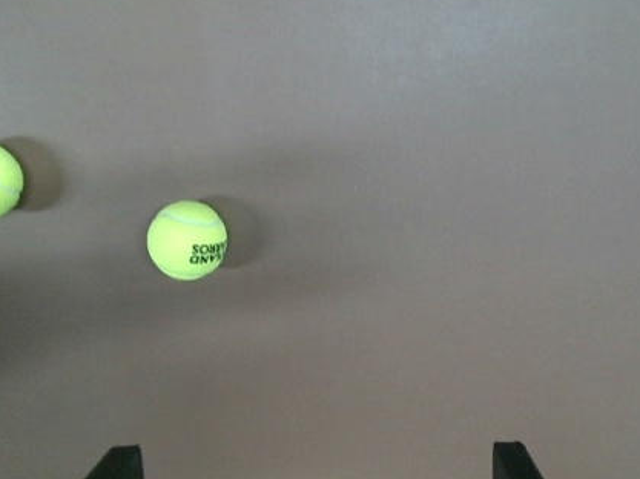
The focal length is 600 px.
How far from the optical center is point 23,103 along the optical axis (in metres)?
0.539

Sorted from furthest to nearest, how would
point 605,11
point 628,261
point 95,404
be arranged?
point 95,404
point 628,261
point 605,11

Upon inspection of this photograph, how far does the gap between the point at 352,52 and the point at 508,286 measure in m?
0.264

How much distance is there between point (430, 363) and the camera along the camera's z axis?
1.931 feet

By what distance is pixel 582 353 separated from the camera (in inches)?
22.87

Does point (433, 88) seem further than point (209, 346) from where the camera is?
No

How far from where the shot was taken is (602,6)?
0.496 meters

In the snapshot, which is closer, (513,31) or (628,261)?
(513,31)

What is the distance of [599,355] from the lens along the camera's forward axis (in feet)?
1.905

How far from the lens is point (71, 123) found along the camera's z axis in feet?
1.777

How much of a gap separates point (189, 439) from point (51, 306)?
0.191 meters

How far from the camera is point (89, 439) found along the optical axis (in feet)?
2.043

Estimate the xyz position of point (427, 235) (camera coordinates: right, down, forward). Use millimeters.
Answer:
(102, -4, 555)

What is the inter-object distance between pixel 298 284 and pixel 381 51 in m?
0.227

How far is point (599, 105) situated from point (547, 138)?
0.179 feet

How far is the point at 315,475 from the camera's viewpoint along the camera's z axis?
24.61 inches

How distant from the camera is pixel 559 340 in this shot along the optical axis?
578 mm

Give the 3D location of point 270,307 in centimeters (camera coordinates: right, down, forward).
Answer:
(-4.7, 6.6, 57.9)

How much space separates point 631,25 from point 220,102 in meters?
0.368

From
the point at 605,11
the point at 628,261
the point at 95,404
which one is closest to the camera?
the point at 605,11

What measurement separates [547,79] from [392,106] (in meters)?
0.140

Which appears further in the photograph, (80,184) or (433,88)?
(80,184)

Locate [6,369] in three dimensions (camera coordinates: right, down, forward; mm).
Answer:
(-309, 128, 606)
